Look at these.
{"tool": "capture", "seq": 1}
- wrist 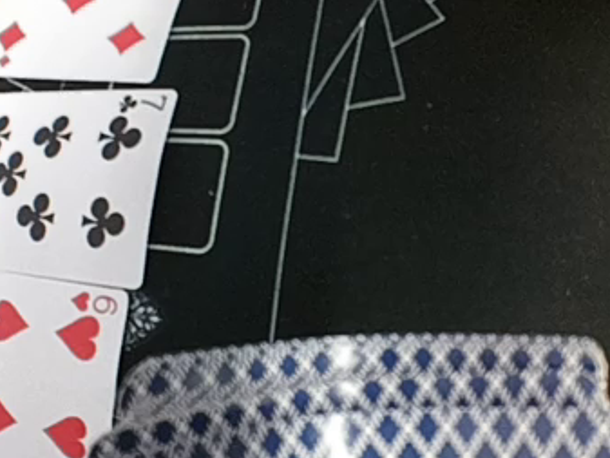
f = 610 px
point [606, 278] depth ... 14.4 cm
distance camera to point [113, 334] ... 16.8 cm
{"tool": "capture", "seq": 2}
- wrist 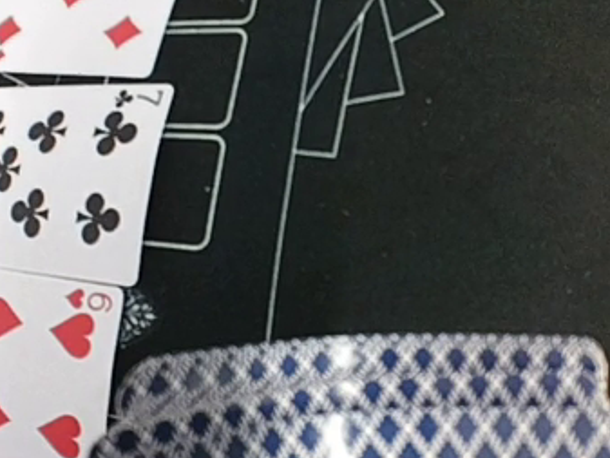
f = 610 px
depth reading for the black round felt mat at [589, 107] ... 15.2 cm
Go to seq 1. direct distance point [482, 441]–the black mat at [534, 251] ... 10.8 cm
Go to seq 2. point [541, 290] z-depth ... 14.5 cm
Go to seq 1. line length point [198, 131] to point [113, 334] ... 6.4 cm
